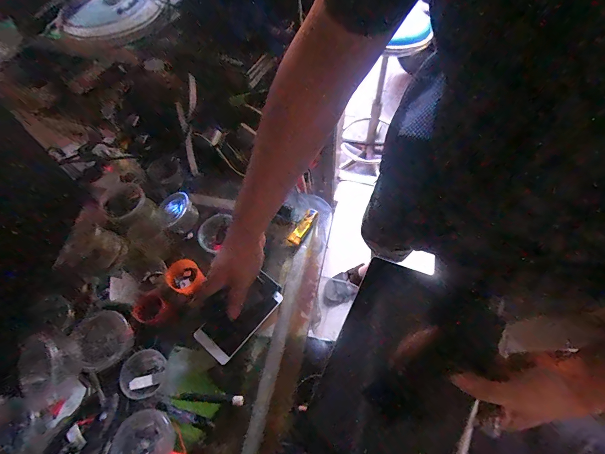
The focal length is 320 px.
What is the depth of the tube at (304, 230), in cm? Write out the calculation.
Endpoints: (315, 210), (290, 245)
True span ~ 8.3 cm
Span in the image = sqrt((315 - 290)**2 + (245 - 210)**2) = 43 px
Depth = focal length * true span / span in the image = 320 * 8.3 / 43 = 61.8 cm
